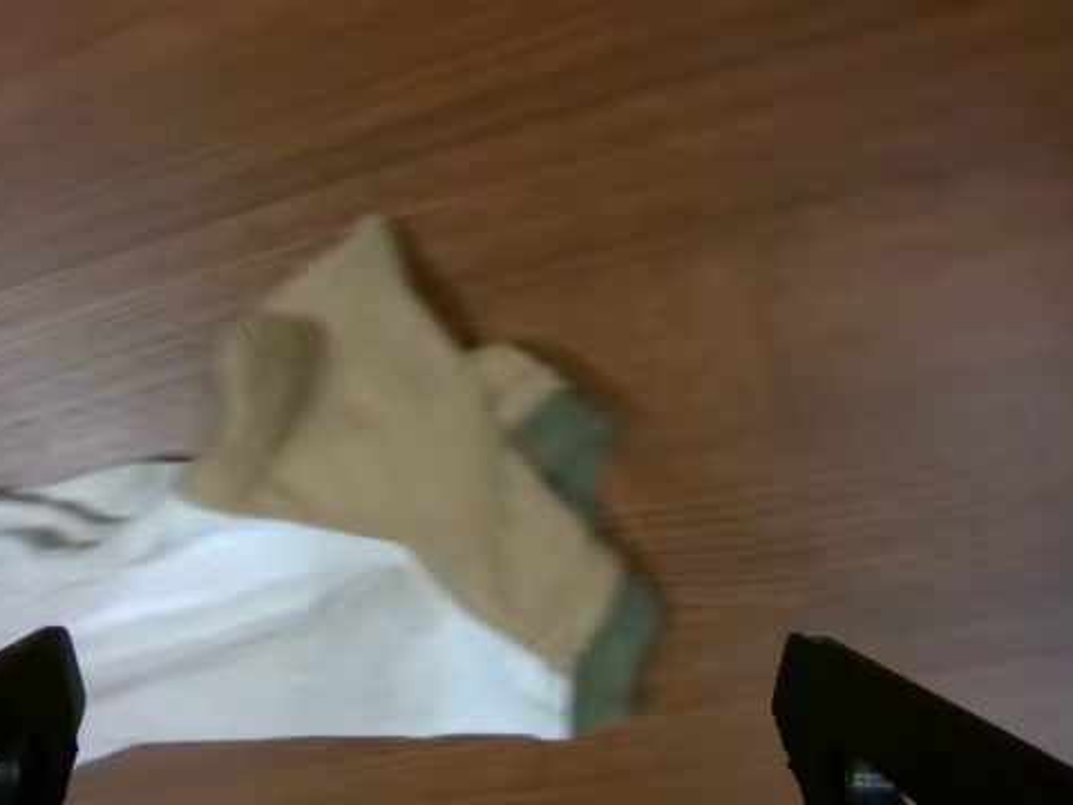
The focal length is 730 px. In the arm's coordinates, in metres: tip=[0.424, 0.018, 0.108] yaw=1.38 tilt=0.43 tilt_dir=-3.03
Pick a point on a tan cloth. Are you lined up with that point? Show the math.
Tan cloth: pixel (354, 446)
Where the gripper would land: (501, 513)
Gap right in the picture ≈ -0.044 m
Gap up in the picture ≈ 0.019 m
Picture right, in the arm's axes = (cos(yaw), sin(yaw)) = (cos(1.38), sin(1.38)) = (0.190, 0.982)
Picture up, in the arm's axes = (-sin(yaw), cos(yaw)) = (-0.982, 0.190)
Move = gap right * picture right + gap up * picture up = -0.044 * (0.190, 0.982) + 0.019 * (-0.982, 0.190) = (-0.027, -0.040) m
New position = tip + move = (0.424, 0.018) + (-0.027, -0.040) = (0.397, -0.022) m
Distance to move = sqrt((-0.027)^2 + (-0.040)^2) = 0.048 m
Lined up (within 0.02 m)? 0.048 >= 0.02, so no
